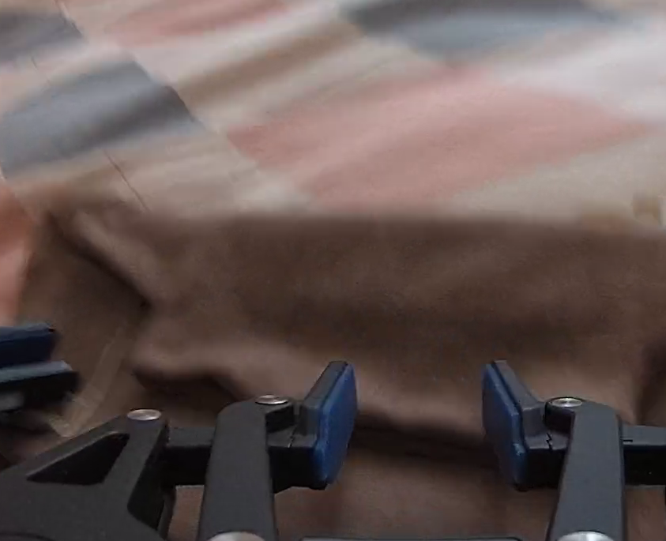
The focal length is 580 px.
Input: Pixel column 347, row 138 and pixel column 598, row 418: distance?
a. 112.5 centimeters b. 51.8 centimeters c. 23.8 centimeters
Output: c
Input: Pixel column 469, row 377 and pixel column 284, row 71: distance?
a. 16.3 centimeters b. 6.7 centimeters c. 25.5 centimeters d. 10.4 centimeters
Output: c
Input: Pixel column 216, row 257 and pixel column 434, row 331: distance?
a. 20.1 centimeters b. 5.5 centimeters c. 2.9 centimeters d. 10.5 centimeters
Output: d
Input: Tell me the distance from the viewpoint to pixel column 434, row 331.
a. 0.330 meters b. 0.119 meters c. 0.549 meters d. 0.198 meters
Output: d
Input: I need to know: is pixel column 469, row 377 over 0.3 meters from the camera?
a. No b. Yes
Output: a
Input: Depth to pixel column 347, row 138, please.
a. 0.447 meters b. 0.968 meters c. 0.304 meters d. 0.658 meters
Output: c
